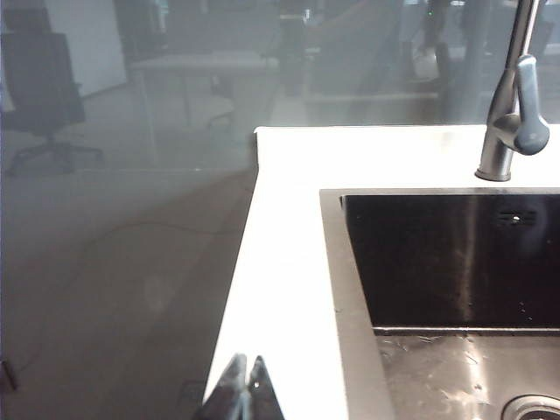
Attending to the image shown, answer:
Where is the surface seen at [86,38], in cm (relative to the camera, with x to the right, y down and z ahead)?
(-27.7, -23.7, 54.9)

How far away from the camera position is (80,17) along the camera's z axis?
1.765ft

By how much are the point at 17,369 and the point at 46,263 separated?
0.262 metres

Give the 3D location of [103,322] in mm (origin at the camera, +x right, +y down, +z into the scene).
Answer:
(-335, 203, 728)

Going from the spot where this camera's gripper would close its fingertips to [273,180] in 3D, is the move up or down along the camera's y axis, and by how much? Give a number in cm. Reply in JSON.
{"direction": "up", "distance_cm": 8.1}

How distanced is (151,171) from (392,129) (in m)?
0.375

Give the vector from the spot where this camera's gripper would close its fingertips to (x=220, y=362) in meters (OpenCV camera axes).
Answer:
(-0.032, 0.056, 0.152)

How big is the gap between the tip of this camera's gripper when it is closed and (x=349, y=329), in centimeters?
18.7

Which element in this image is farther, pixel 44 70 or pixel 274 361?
pixel 44 70

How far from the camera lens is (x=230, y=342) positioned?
0.262 m

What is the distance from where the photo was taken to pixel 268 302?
30.0 cm

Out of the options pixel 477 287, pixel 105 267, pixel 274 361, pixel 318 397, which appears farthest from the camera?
pixel 105 267

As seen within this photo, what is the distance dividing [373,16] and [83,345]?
0.746 metres

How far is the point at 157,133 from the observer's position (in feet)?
1.975

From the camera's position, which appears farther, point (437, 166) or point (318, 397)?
point (437, 166)

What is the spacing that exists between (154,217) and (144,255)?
0.073 m

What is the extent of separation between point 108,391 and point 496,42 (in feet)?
2.988

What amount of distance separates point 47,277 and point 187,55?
1.477ft

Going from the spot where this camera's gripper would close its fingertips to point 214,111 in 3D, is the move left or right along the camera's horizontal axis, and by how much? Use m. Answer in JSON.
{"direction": "left", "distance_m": 0.099}

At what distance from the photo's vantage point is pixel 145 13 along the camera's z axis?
539 millimetres

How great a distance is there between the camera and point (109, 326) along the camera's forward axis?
73.2 centimetres

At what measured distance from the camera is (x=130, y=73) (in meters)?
0.568

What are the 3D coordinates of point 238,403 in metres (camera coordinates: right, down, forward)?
(-0.010, 0.039, 0.081)

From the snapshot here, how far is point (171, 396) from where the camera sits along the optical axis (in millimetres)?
805

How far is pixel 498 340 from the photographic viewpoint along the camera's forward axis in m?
0.540

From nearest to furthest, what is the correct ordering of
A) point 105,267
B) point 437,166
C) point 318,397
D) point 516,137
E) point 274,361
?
point 318,397, point 274,361, point 516,137, point 437,166, point 105,267
